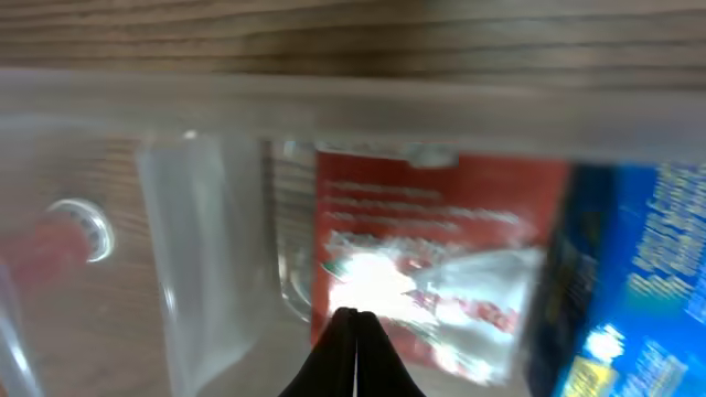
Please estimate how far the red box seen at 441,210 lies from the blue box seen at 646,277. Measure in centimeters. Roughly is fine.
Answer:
Approximately 6 cm.
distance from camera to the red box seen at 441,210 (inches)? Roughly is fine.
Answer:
It's about 4 in away.
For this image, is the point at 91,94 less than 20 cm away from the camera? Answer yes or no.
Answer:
yes
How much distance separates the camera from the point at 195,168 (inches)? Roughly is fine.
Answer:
Somewhere near 6 in.
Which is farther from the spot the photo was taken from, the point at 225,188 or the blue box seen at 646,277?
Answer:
That would be the point at 225,188.
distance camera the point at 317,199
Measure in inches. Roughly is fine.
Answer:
About 4 in from the camera.
